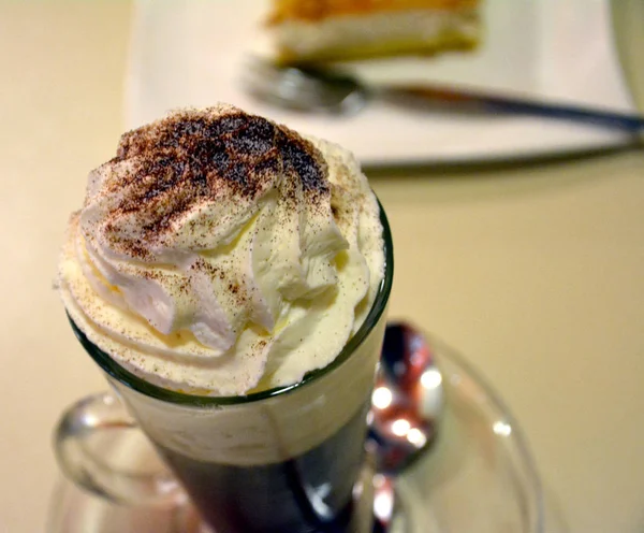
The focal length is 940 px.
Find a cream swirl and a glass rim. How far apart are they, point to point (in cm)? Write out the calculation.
Cream swirl: pixel (223, 254), depth ≈ 19.7 cm
Glass rim: pixel (264, 394), depth ≈ 19.3 cm
Gap across the image ≈ 3.0 cm
Depth gap = 19.7 - 19.3 = 0.4 cm
Straight-line distance = sqrt(gap across the image^2 + depth gap^2) = sqrt(3.0^2 + 0.4^2) = 3.0 cm
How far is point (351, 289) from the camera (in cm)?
20.4
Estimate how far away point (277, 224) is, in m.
0.202
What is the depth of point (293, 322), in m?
0.198
